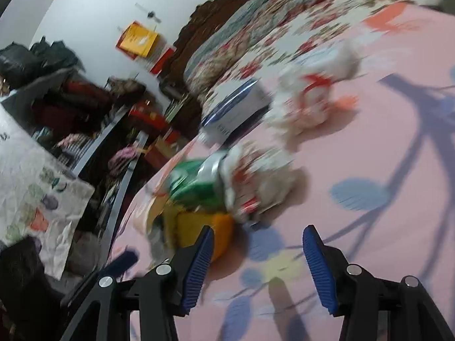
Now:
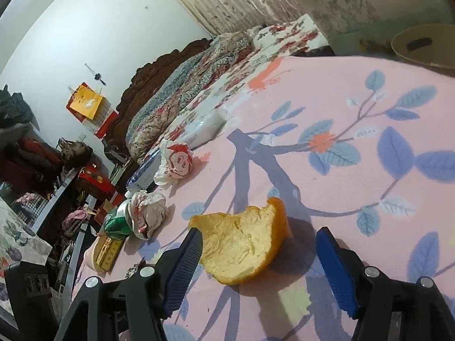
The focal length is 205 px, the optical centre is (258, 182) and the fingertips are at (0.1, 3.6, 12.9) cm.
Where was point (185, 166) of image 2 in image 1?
[326, 110]
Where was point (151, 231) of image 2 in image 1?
[262, 211]
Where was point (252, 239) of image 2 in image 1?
out of view
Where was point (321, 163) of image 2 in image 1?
out of view
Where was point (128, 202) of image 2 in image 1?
[220, 159]
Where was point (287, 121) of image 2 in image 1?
out of view
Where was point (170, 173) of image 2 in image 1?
[296, 117]
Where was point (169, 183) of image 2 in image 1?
[289, 132]
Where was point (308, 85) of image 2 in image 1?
out of view
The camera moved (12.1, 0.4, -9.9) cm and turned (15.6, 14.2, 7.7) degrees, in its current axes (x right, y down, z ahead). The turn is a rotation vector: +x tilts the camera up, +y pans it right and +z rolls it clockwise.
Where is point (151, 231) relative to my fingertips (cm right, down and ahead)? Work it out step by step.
Match in image 1: (262, 211)
Lens distortion: too large to triangulate
Depth by eye ≈ 25.7 cm
Right of the camera ≈ -15.3 cm
Down from the camera ≈ 7.0 cm
Offset = (right, down, depth) - fingertips = (-15.3, 7.0, 25.7) - (0.1, 3.6, 12.9) = (-15.4, 3.4, 12.8) cm
Between the fingers? no
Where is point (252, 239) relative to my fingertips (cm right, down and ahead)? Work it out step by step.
Match in image 1: out of view, so can't triangulate
Depth by eye ≈ 13.4 cm
Right of the camera ≈ -0.4 cm
Down from the camera ≈ 3.9 cm
Offset = (right, down, depth) - fingertips = (-0.4, 3.9, 13.4) - (0.1, 3.6, 12.9) = (-0.5, 0.3, 0.5) cm
Between the fingers? yes
